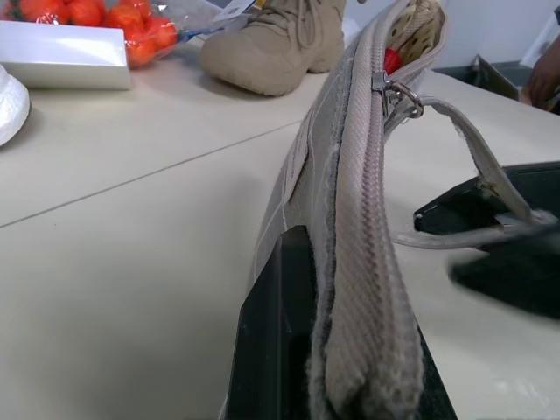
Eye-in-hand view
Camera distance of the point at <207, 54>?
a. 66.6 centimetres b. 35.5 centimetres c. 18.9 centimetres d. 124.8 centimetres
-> b
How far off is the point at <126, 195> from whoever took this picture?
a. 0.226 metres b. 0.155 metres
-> a
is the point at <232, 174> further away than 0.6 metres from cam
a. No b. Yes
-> a
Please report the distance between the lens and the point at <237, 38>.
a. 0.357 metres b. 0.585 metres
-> a
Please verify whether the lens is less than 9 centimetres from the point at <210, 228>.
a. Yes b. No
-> b
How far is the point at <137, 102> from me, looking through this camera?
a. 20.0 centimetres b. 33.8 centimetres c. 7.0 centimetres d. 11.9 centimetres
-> b
